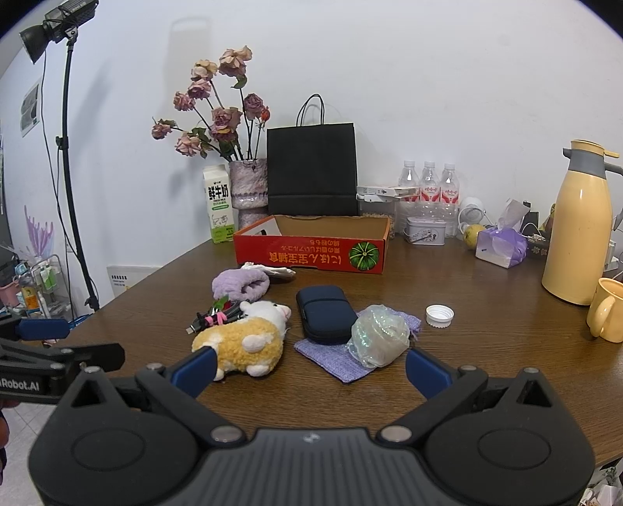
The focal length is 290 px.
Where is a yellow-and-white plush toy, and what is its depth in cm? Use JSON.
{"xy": [247, 345], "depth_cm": 28.1}
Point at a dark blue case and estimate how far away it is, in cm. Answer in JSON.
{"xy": [327, 317], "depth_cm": 36.2}
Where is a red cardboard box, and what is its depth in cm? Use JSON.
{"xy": [327, 243], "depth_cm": 56.0}
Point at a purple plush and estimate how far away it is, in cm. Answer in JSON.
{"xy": [238, 283], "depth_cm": 43.6}
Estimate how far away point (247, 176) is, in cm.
78.1
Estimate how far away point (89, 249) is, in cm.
121.1
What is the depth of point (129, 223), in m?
1.087
